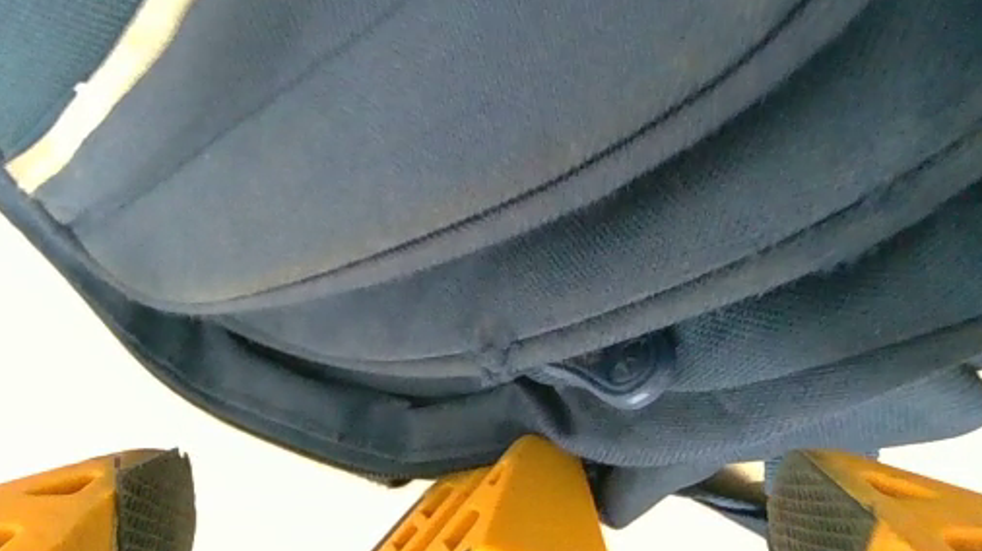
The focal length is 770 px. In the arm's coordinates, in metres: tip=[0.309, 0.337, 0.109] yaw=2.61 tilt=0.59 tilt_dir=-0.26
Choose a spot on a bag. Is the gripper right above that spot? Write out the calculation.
Bag: pixel (389, 35)
Spot straight below the gripper: (615, 304)
Error right in the image ≈ -0.035 m
Error up in the image ≈ 0.041 m
Image right, in the arm's axes = (cos(yaw), sin(yaw)) = (cos(2.61), sin(2.61)) = (-0.862, 0.507)
Image up, in the arm's axes = (-sin(yaw), cos(yaw)) = (-0.507, -0.862)
Move = error right * image right + error up * image up = -0.035 * (-0.862, 0.507) + 0.041 * (-0.507, -0.862) = (0.009, -0.053) m
Target = tip + move = (0.309, 0.337) + (0.009, -0.053) = (0.318, 0.284) m
Length of the move = sqrt(0.009^2 + (-0.053)^2) = 0.054 m
Lined up (within 0.02 m)? 0.054 >= 0.02, so no
